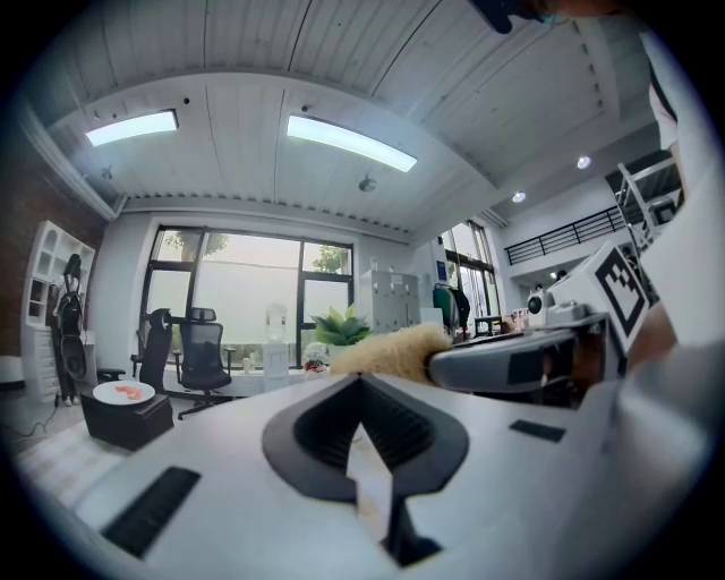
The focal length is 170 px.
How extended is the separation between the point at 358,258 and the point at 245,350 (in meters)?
2.364

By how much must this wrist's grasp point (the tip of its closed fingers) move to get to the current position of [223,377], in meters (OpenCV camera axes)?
(-1.379, 0.836, 1.227)

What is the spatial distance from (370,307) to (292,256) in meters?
1.588

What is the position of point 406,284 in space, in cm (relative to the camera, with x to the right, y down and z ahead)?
(73.9, -8.0, 265.6)

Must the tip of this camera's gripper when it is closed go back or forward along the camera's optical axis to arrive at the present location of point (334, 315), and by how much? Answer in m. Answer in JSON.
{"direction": "forward", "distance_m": 0.329}

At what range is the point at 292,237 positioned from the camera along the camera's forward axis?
280.4cm

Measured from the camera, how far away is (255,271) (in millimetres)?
2470

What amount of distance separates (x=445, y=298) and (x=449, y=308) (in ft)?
0.695

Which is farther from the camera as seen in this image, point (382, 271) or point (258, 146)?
point (382, 271)

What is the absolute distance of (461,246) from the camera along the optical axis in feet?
16.395

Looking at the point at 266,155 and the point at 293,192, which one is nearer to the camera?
the point at 266,155

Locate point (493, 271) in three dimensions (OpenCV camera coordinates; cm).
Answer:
(533.4, -74.4, 577.6)

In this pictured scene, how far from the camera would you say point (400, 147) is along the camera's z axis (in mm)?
1529

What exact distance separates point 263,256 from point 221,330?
1.342 meters

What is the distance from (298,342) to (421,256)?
3016 millimetres

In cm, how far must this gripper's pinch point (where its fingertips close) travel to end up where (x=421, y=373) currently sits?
3.7

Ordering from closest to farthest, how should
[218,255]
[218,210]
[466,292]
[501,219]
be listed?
1. [218,210]
2. [218,255]
3. [466,292]
4. [501,219]

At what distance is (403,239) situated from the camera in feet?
10.976

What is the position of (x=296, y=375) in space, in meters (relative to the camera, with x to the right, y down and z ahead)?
(-0.852, 1.153, 2.074)

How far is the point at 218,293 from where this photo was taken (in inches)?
84.54

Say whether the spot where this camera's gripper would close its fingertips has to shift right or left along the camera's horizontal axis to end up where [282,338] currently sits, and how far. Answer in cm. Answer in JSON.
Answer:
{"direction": "left", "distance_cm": 96.8}

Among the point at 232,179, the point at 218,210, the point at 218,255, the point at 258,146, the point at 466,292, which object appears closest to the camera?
the point at 258,146

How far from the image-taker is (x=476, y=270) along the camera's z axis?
5196 millimetres

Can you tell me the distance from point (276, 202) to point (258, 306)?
1644 mm

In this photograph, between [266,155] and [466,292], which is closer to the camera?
[266,155]

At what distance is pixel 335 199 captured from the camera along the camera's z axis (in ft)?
7.926

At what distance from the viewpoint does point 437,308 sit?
2.850 m
